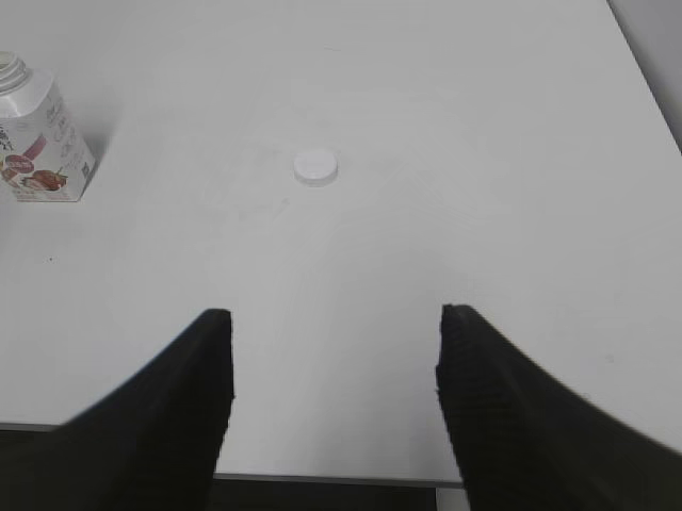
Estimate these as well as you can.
Q: Tell me how much farther the gripper must advance to line up with the bottle. Tell me briefly.
A: Roughly 11.9 inches.
Q: left or right for the bottle
Tell me briefly.
A: Left!
